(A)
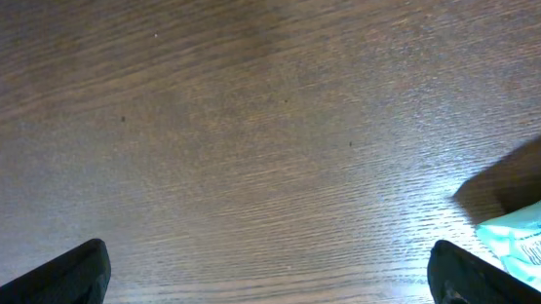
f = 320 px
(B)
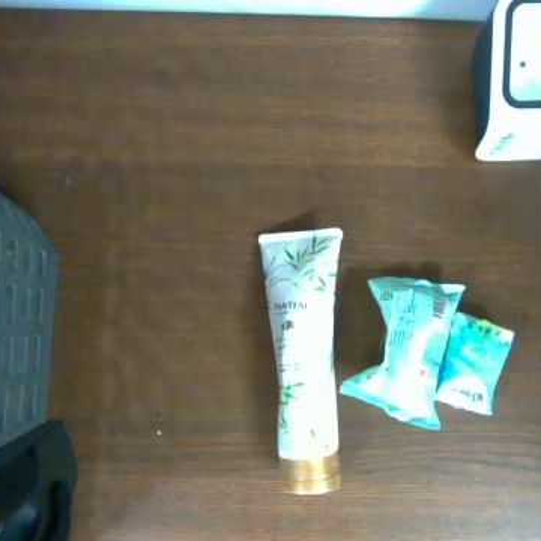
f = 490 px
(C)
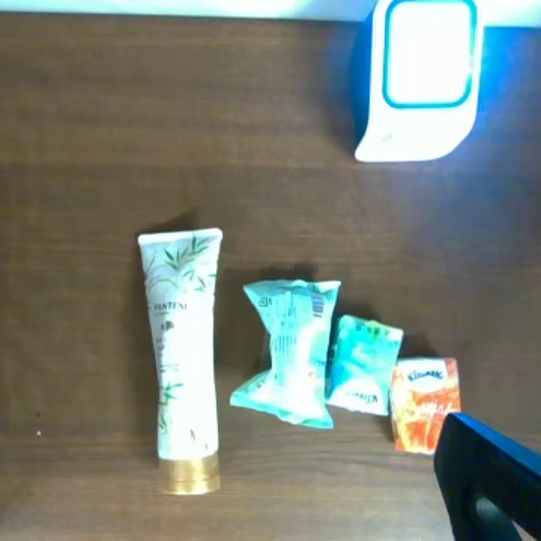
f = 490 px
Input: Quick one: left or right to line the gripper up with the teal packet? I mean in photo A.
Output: right
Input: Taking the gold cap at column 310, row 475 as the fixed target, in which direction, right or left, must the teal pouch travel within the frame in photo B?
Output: left
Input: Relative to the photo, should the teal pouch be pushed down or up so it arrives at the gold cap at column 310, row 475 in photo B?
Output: down
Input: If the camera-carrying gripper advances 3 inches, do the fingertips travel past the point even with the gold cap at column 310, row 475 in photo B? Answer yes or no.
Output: no
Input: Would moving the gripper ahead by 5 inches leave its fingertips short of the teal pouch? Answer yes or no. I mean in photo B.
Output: yes
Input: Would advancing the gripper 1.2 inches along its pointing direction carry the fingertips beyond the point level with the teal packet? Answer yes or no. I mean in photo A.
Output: no
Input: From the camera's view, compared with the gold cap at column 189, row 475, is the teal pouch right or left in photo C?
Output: right
